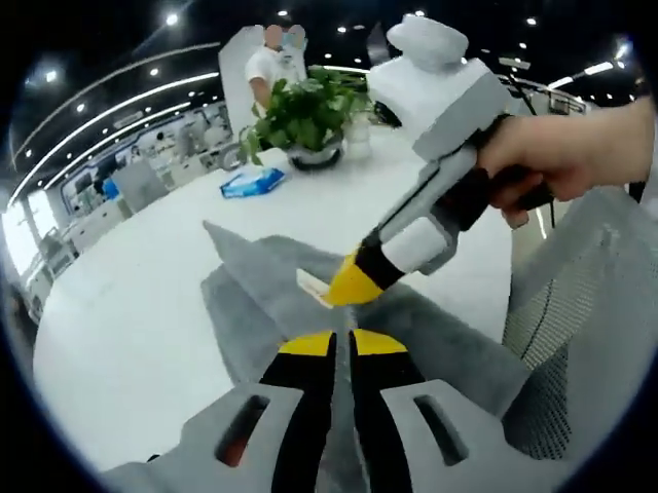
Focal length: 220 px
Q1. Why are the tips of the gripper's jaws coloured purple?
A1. They are yellow, not purple.

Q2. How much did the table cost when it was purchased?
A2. The price of the table cannot be determined from the photo.

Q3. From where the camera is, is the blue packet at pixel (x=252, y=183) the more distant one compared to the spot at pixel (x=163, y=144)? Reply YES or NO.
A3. NO

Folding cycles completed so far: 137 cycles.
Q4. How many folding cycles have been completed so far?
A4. A total of 137 folding cycles have been completed so far.

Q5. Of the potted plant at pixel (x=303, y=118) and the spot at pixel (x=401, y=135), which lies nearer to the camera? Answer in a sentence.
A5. The potted plant at pixel (x=303, y=118) is closer to the camera.

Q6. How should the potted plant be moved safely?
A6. Lift it by the pot, keeping it upright.

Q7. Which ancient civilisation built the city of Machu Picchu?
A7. The Inca civilisation.

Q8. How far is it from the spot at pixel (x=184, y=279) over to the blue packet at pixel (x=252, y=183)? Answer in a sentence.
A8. My estimate is 0.31 meters.

